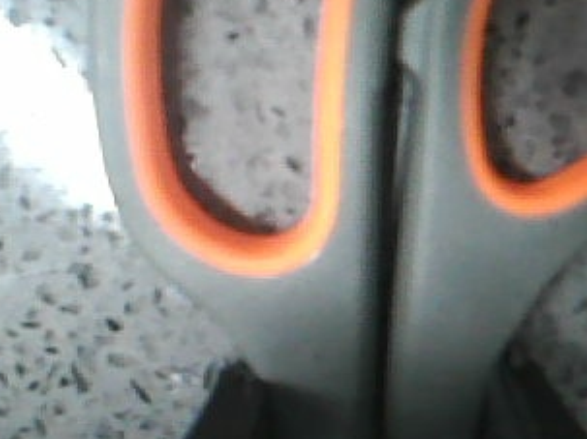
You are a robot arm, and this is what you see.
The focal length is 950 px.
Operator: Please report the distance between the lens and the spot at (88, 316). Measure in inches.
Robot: 4.9 inches
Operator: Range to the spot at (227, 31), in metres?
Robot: 0.117 metres
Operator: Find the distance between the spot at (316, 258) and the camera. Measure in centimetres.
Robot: 10.8 centimetres
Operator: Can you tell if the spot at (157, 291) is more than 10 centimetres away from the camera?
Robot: yes
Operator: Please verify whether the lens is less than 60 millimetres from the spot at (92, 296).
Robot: no
